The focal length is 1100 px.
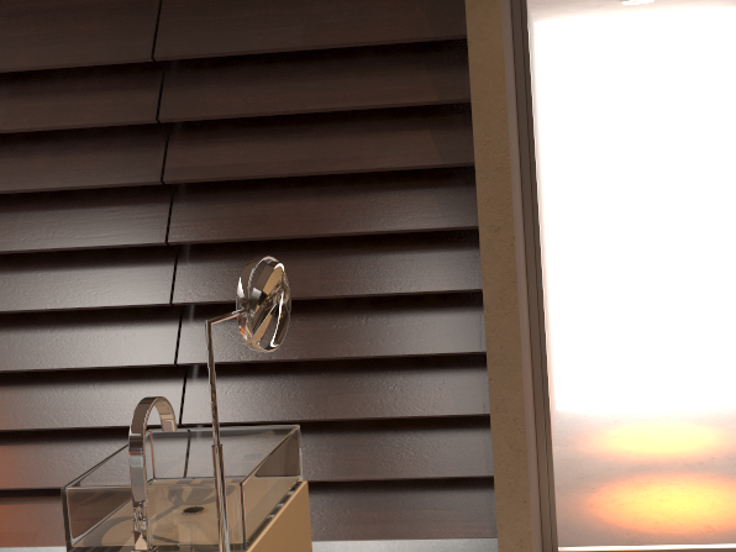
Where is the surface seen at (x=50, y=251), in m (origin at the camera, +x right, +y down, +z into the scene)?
(-1.02, -0.08, 3.63)

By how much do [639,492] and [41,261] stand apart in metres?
2.09

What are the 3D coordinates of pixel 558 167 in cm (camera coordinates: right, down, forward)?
(62, -35, 353)

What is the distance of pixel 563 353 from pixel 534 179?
1.92 feet

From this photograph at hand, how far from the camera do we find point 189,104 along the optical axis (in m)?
3.40

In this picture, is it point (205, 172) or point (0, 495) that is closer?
point (205, 172)

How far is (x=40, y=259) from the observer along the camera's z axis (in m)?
3.62

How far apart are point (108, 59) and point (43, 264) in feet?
2.30

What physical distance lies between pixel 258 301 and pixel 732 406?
205 cm

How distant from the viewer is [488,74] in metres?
3.02

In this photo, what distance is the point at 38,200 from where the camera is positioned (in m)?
3.60

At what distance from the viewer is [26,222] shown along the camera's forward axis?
357 centimetres

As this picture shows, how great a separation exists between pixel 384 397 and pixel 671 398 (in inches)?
37.6

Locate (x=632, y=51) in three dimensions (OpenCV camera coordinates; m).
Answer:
(0.85, -0.72, 3.44)

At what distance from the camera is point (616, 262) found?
3.54 m

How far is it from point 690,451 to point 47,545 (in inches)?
82.4

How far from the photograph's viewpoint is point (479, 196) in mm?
3070

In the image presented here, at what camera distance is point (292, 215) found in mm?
3391

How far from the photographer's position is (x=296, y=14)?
334cm

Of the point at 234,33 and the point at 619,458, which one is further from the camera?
the point at 619,458
